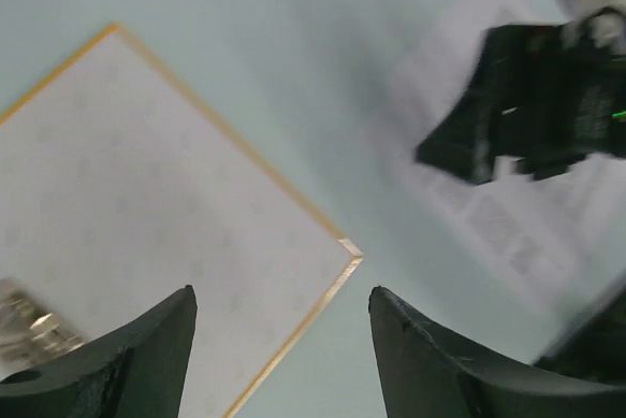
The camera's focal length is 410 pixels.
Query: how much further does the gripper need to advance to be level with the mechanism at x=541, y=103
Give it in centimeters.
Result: 15.3 cm
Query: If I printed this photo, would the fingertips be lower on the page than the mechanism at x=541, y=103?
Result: yes
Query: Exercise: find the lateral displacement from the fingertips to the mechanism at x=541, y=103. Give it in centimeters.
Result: 16.7 cm to the right
